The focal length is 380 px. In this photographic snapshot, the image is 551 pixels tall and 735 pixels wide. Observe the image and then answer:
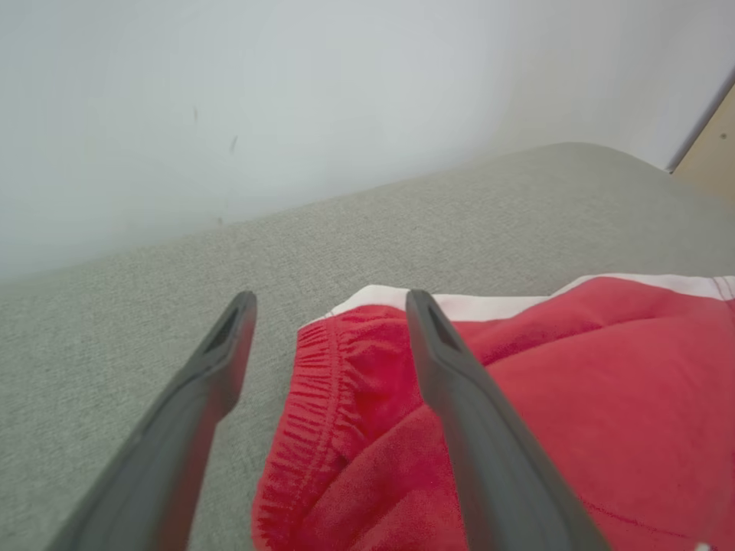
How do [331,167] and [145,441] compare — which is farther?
[331,167]

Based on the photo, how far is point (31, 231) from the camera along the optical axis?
1.038 feet

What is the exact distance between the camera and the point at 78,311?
7.18 inches

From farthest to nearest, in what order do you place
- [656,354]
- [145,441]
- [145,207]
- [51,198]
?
[145,207] → [51,198] → [656,354] → [145,441]

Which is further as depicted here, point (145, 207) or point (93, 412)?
point (145, 207)

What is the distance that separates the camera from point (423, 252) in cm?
27.0

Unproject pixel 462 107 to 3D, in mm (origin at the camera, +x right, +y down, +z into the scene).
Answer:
(133, -239, 547)

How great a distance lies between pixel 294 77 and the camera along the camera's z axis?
386 mm

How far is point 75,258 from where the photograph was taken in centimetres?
35.5

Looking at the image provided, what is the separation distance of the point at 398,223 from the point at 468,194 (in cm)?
9.5

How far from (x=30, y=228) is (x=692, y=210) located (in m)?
0.673

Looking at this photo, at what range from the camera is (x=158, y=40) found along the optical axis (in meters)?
0.298

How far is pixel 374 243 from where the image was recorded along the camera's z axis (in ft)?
0.892

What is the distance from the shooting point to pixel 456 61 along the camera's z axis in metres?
0.496

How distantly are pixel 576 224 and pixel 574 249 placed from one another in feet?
0.149

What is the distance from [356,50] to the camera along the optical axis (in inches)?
16.08

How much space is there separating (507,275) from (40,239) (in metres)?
0.423

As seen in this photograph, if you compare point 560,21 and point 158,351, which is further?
point 560,21

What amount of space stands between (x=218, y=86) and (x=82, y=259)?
23.1cm

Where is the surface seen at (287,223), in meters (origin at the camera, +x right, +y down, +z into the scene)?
(-0.062, -0.040, 0.281)

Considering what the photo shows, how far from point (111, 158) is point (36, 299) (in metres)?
0.196

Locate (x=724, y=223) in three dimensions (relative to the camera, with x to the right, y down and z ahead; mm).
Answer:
(366, -53, 402)

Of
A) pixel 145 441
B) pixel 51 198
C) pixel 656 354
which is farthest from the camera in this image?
pixel 51 198
